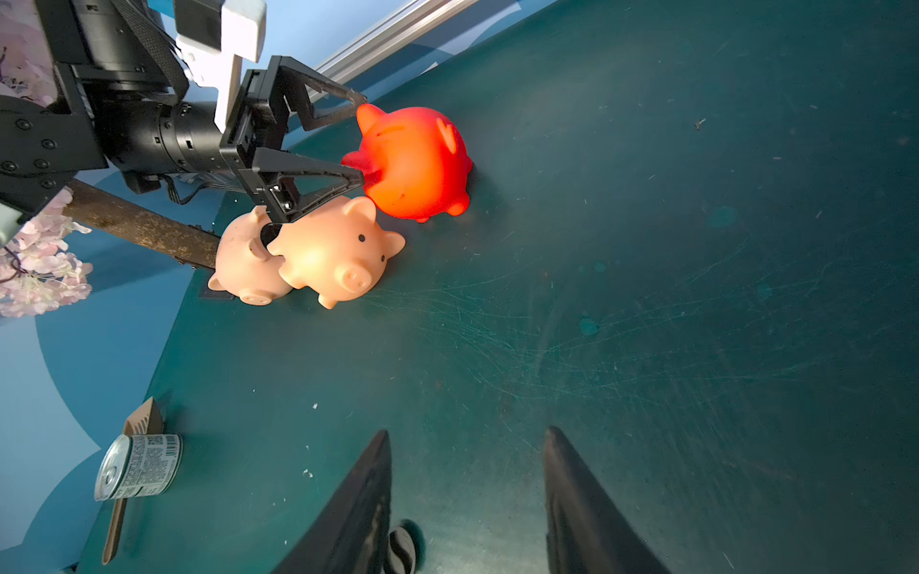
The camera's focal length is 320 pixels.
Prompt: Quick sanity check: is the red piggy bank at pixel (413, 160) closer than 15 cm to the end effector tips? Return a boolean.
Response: false

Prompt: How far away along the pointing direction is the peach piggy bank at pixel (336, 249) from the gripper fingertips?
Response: Around 23.4 cm forward.

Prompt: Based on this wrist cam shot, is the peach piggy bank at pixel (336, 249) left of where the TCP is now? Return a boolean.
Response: true

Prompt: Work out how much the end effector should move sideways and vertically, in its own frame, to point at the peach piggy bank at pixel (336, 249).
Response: It's 12.5 cm left and 4.0 cm down in the gripper's frame.

